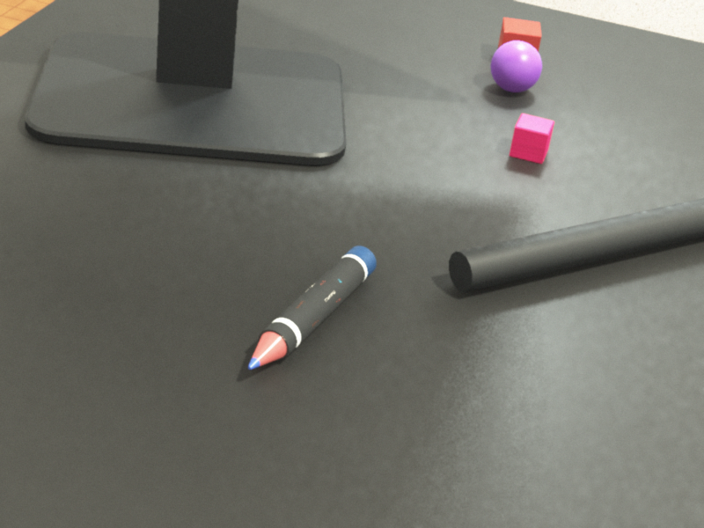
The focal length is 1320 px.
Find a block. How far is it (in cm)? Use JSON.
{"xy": [531, 138], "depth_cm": 93.4}
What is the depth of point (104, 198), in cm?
83.4
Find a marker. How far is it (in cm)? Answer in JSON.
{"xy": [313, 306], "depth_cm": 73.0}
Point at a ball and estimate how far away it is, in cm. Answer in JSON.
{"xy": [516, 66], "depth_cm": 101.3}
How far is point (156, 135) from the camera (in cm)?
89.0
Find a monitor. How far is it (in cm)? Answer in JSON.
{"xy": [190, 92], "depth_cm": 95.1}
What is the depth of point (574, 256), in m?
0.811
